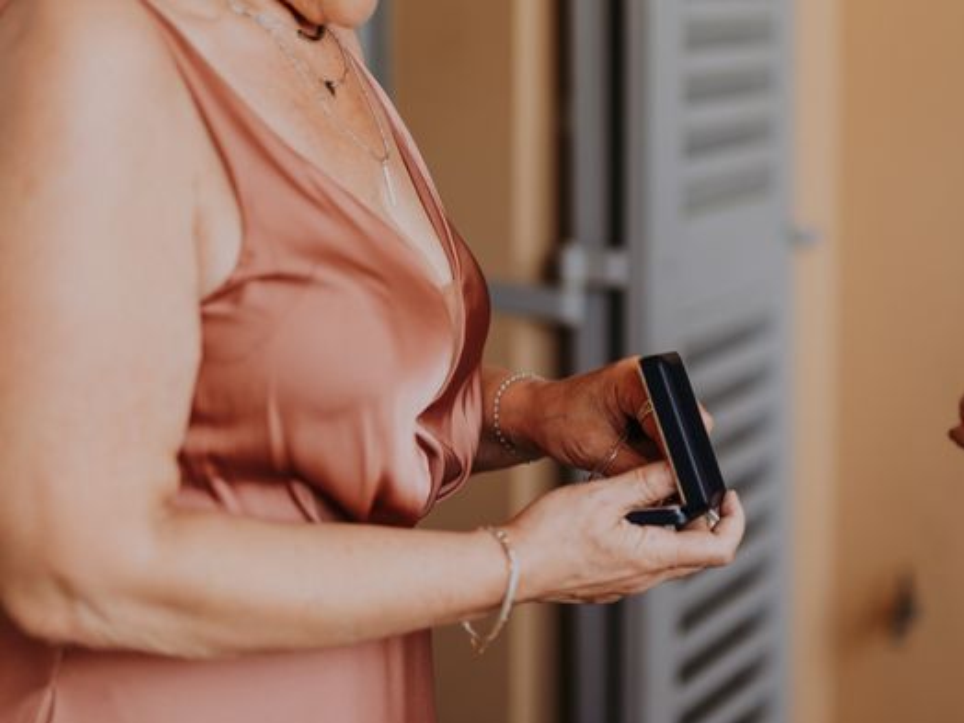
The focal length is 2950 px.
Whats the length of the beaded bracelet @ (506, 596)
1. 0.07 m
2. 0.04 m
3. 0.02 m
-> 1.
